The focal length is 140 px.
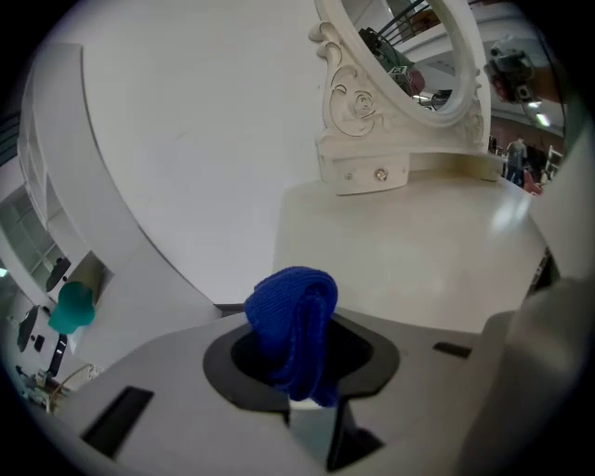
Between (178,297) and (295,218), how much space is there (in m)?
0.863

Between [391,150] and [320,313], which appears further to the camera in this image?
[391,150]

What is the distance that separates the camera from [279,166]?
14.66 inches

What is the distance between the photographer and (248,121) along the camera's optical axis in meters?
0.294

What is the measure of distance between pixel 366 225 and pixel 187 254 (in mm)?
769

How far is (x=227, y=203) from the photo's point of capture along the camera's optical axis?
1.469 ft

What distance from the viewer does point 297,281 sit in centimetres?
7.8

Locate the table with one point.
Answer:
(418, 271)

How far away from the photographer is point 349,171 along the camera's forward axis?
0.250 m

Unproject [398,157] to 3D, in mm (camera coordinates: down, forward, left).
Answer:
(-167, 231, -210)

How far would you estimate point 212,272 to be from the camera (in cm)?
67.8

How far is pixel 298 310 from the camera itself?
0.080 metres

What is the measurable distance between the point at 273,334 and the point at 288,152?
15.76 inches

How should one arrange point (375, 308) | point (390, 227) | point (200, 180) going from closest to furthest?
point (375, 308) → point (390, 227) → point (200, 180)

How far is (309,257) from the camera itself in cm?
19.5

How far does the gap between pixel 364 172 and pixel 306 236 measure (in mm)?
177

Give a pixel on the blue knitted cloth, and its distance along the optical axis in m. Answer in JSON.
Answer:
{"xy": [296, 328], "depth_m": 0.078}

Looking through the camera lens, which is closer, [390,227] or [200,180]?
[390,227]

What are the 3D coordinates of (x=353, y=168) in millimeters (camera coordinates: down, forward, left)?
(-135, 246, -110)
